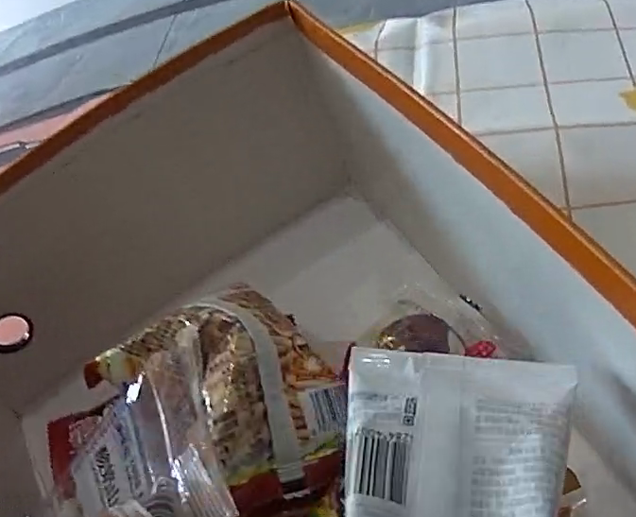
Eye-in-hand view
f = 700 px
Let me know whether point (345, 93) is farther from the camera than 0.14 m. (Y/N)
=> Y
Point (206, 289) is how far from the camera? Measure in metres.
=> 0.339
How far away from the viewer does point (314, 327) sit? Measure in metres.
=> 0.308
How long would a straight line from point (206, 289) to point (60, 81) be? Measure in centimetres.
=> 127.1
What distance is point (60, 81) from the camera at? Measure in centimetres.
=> 143.3
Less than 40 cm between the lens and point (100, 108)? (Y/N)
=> Y
